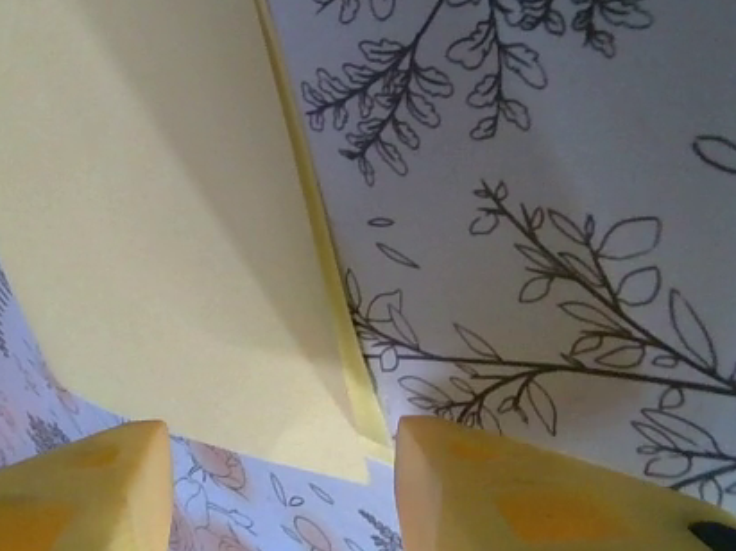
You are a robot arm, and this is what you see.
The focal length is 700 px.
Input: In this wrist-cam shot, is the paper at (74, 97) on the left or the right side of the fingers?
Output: left
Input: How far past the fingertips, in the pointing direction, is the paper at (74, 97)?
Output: 4.2 cm
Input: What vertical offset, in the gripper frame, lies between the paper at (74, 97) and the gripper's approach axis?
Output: 3.6 cm up
